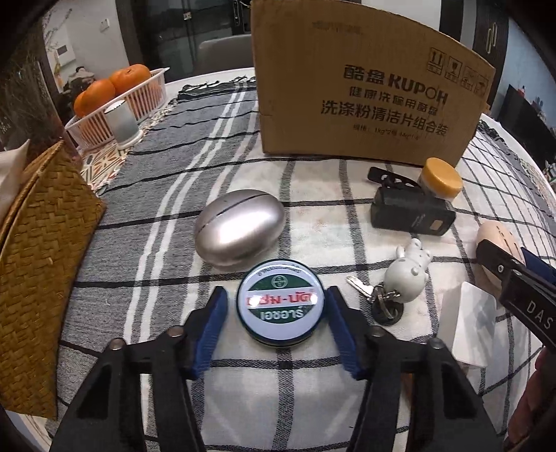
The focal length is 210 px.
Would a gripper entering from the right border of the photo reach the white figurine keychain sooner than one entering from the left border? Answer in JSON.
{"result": "yes"}
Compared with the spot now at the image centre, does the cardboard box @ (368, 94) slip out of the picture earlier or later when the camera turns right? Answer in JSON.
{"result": "later"}
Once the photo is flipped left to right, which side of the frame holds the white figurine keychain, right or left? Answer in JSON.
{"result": "left"}
